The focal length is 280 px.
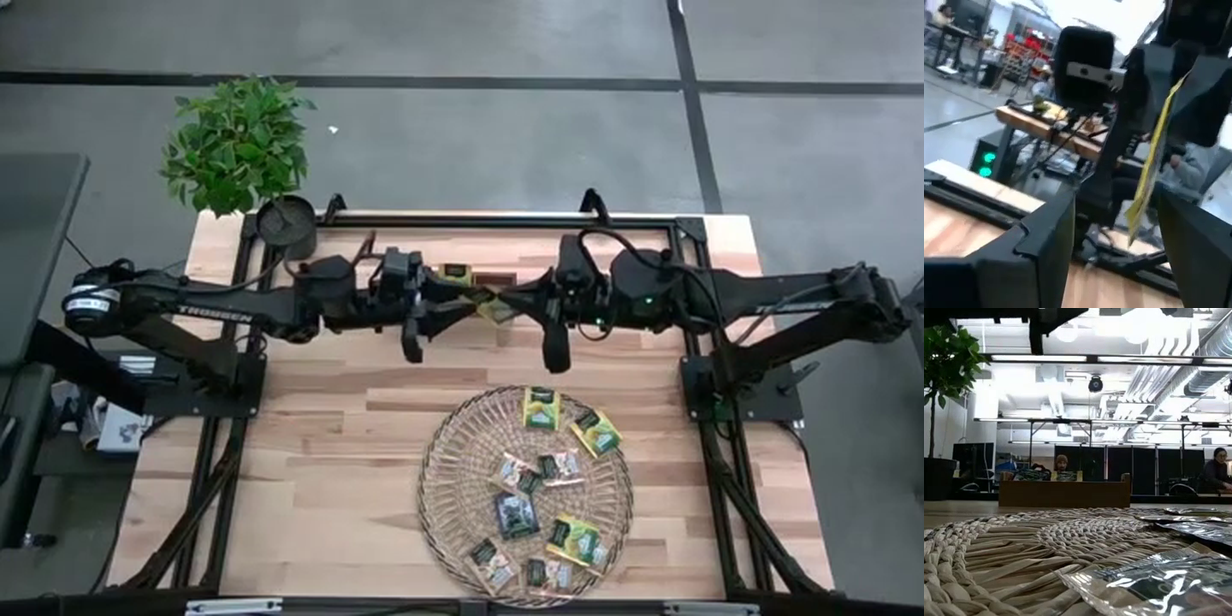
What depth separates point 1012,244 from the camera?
6.4cm

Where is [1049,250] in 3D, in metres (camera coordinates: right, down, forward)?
(-0.007, 0.023, 0.065)

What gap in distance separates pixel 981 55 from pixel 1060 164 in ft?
10.40

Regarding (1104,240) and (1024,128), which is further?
(1024,128)

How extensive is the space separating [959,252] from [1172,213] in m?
0.50

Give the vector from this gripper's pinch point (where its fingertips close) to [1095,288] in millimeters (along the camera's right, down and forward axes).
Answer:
(17, 242, 426)

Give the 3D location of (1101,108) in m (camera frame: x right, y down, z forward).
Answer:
(0.020, -0.038, 0.232)

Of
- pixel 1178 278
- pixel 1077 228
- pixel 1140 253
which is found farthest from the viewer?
pixel 1140 253

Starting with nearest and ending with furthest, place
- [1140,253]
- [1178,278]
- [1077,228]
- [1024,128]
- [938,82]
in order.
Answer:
1. [1178,278]
2. [1077,228]
3. [1140,253]
4. [1024,128]
5. [938,82]

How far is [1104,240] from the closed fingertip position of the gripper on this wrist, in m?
0.58

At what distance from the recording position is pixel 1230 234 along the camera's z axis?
0.220ft

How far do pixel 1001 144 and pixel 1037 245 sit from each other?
5.759 ft

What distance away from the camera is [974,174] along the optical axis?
762 millimetres

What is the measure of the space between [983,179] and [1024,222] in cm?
72.3

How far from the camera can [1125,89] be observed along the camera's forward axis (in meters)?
0.20

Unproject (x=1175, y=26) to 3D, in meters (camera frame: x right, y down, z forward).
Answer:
(0.075, -0.097, 0.206)

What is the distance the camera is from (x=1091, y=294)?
1.697ft

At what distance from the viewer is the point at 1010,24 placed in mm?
4815

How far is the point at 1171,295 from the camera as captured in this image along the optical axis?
593mm

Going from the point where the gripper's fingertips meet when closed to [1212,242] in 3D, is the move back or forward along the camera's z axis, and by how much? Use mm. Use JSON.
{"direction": "back", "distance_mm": 44}

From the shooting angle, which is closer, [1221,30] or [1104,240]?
[1221,30]

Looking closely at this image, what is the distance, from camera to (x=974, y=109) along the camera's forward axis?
175.02 inches

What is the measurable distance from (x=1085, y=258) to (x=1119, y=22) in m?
4.22

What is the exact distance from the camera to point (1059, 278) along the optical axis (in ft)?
0.26

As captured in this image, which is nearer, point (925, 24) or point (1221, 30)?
point (1221, 30)

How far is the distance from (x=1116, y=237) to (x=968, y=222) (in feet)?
1.13

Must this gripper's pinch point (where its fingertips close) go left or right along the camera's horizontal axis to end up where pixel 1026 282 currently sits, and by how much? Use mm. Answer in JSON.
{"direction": "left", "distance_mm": 27}
